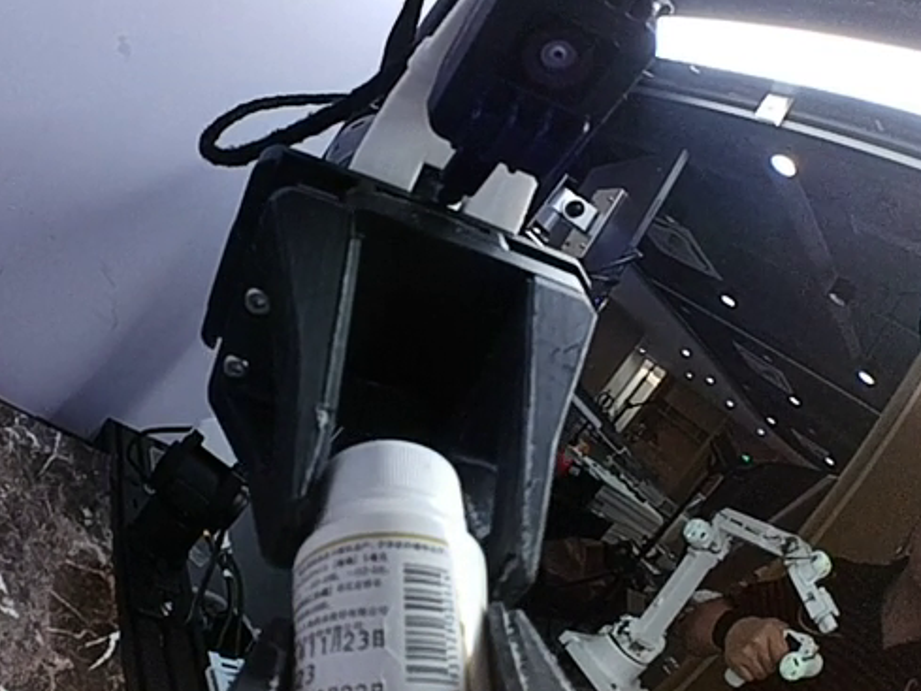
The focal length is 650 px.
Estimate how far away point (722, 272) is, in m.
4.823
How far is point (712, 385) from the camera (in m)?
5.018
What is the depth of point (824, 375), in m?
4.623
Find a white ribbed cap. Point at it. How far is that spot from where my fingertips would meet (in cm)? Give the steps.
Where the fingertips would meet: pixel (399, 642), depth ≈ 9.2 cm
White ribbed cap: pixel (385, 467), depth ≈ 11.0 cm
Forward = object depth - fingertip depth = 11.0 - 9.2 = 1.8 cm
Right of the fingertips ≈ -0.2 cm
Down from the fingertips ≈ -2.5 cm
Total distance = √(forward² + right² + down²) = √(1.8² + (-0.2)² + (-2.5)²) = 3.1 cm
